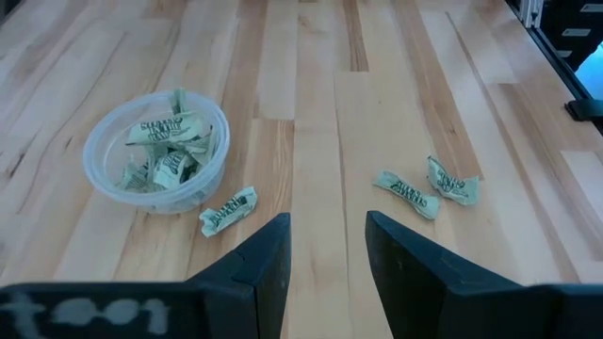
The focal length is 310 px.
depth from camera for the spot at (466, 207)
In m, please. about 0.265 m
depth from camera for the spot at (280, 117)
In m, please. about 0.320 m
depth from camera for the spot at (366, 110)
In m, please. about 0.328 m
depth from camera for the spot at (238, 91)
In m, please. about 0.341 m
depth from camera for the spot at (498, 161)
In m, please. about 0.294 m
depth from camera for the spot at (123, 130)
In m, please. about 0.253 m
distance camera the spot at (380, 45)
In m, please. about 0.397 m
